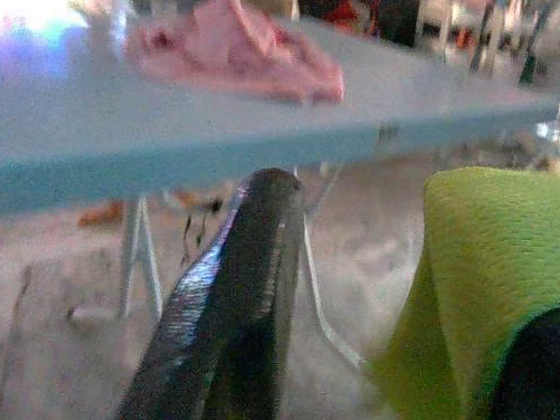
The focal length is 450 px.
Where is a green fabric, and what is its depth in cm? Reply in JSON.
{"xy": [521, 245], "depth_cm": 6.9}
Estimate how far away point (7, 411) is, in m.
0.85
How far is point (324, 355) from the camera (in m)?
1.06
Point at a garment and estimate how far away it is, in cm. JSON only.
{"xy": [226, 46], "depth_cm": 52.2}
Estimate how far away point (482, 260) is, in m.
0.07
